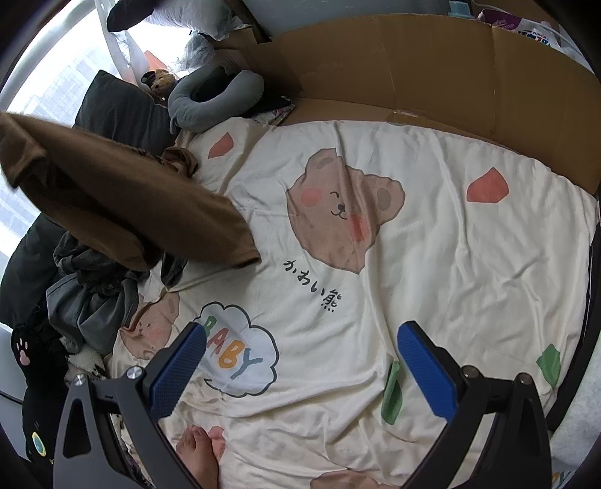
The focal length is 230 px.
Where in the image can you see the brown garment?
(123, 203)

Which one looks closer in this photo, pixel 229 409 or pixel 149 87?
pixel 229 409

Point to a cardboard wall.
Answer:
(413,64)

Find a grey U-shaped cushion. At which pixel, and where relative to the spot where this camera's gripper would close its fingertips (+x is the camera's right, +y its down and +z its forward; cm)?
[210, 102], offset (-25.1, -44.2, 35.6)

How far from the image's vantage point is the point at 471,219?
0.237 meters

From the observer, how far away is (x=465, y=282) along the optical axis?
0.701 ft

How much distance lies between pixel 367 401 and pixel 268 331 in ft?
0.508

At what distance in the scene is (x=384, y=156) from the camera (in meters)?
0.337

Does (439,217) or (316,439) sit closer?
(316,439)

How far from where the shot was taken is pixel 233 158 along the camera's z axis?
0.487 metres

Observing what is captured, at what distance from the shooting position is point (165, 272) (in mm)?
429

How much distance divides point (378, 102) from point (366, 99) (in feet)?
0.111

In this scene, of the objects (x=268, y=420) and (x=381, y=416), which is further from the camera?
(x=268, y=420)

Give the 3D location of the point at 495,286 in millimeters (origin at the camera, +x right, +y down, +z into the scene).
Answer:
(219, 38, 194)

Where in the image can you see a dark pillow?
(120, 109)

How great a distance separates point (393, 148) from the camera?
0.337 m

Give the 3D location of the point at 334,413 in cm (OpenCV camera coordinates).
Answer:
(3.3, 17.3, 20.5)

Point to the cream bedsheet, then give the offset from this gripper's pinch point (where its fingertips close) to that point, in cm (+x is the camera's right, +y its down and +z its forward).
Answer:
(432, 263), offset (15.0, -2.5, 11.2)

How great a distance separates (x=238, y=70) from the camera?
53.3 cm

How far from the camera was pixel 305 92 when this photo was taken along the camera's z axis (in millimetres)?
553

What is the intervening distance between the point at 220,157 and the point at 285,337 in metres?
0.442
